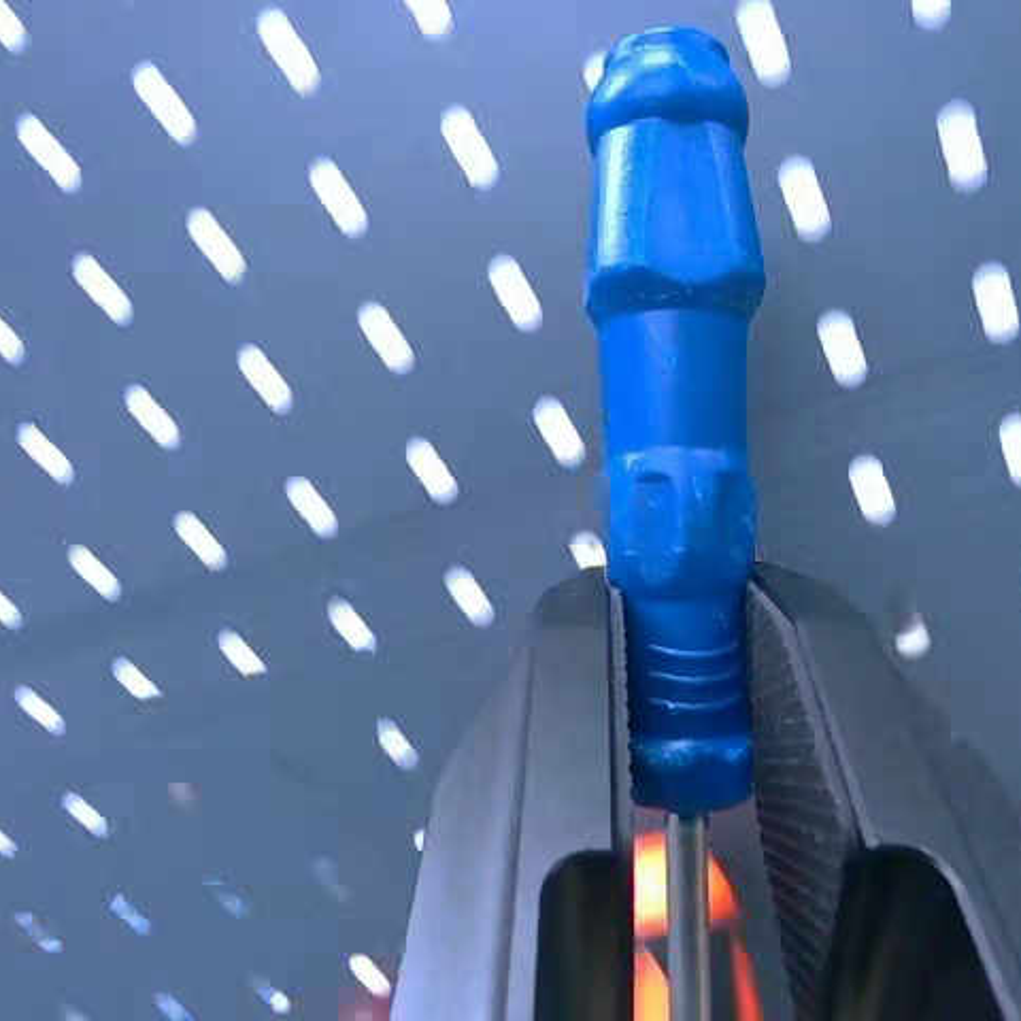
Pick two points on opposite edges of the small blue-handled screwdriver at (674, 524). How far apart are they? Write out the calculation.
Actual span ≈ 1.6 cm
Opposite edges: (607, 524), (754, 524)
Span in the image = 754 - 607 = 147 px
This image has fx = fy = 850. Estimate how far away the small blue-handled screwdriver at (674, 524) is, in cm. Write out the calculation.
Distance = focal length × actual span / span in the image = 850 × 1.6 / 147 = 9.3 cm
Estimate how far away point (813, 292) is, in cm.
12.3
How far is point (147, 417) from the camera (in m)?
0.137
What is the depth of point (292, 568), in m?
0.142
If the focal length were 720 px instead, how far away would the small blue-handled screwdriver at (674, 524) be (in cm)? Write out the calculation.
Distance = focal length × actual span / span in the image = 720 × 1.6 / 147 = 7.8 cm
